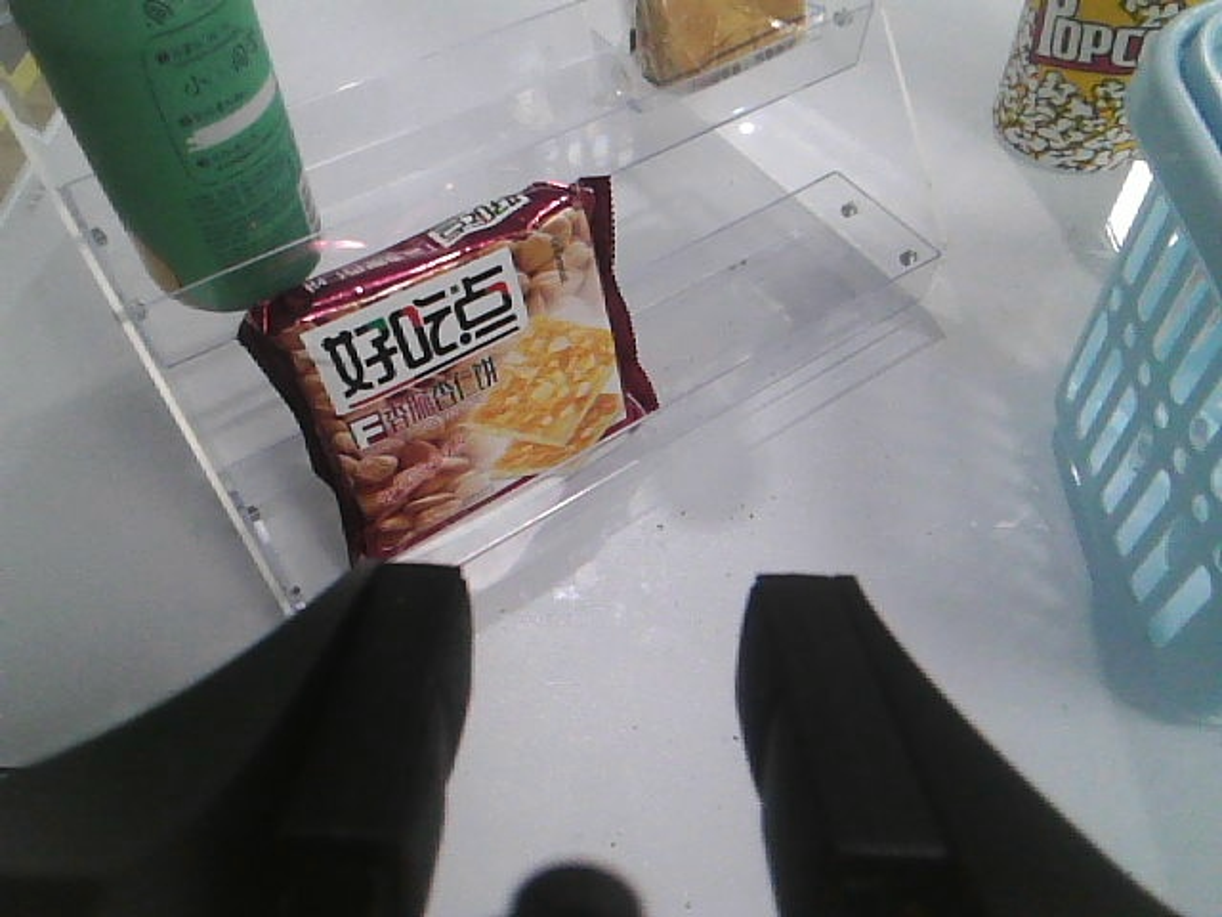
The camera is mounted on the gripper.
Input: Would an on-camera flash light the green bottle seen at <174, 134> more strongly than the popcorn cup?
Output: Yes
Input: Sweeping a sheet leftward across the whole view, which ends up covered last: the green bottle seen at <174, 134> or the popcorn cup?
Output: The green bottle
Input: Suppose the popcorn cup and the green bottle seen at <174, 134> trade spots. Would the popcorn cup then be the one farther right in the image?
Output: No
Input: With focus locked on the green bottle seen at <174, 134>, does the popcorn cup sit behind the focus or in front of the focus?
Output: Behind the focus
